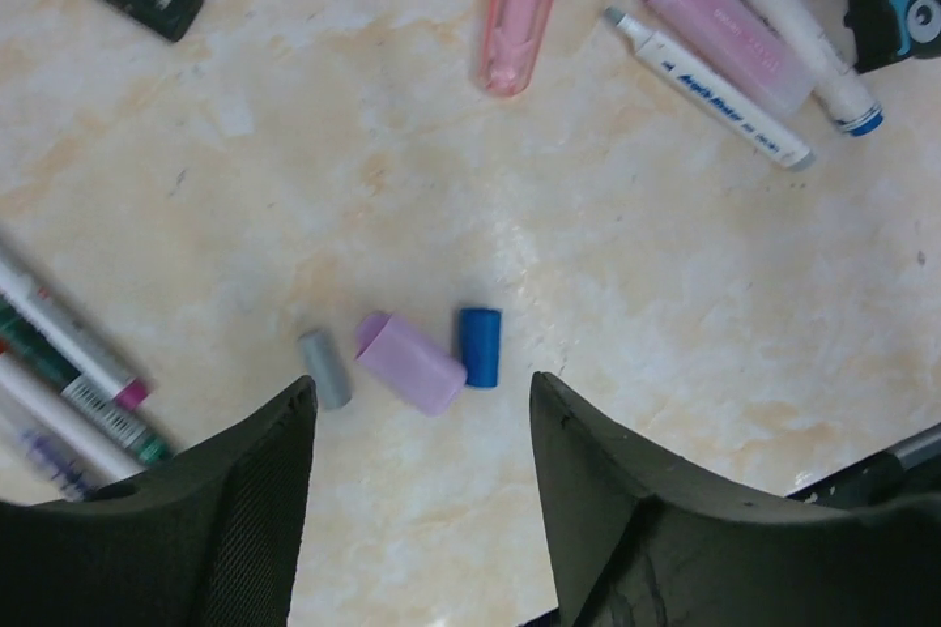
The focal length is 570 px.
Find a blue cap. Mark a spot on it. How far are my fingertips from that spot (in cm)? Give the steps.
Where the fingertips would meet: at (427, 387), depth ≈ 14.9 cm
Blue cap: at (481, 320), depth ≈ 22.1 cm
Forward = object depth − fingertip depth = 22.1 − 14.9 = 7.2 cm
Right of the fingertips ≈ 2.1 cm
Down from the fingertips ≈ -1.7 cm
Distance = √(forward² + right² + down²) = √(7.2² + 2.1² + (-1.7)²) = 7.7 cm
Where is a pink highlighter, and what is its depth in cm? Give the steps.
Pixel: (523, 33)
Edges: (483, 41), (539, 50)
Size in pixels = √((539 − 483)² + (50 − 41)²) = 57 px
Physical size ≈ 2.2 cm
Distance from the camera = focal length × physical size ÷ size in pixels = 570 × 2.2 ÷ 57 = 22.0 cm
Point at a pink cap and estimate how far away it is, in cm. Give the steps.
Pixel: (400, 355)
Edges: (362, 323), (453, 400)
Size in pixels = √((453 − 362)² + (400 − 323)²) = 119 px
Physical size ≈ 4.7 cm
Distance from the camera = focal length × physical size ÷ size in pixels = 570 × 4.7 ÷ 119 = 22.5 cm
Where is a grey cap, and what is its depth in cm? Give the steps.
Pixel: (323, 362)
Edges: (313, 330), (339, 407)
Size in pixels = √((339 − 313)² + (407 − 330)²) = 81 px
Physical size ≈ 3.1 cm
Distance from the camera = focal length × physical size ÷ size in pixels = 570 × 3.1 ÷ 81 = 21.8 cm
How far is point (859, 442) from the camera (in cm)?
27.6
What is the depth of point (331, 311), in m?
0.223
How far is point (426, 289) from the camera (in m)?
0.229
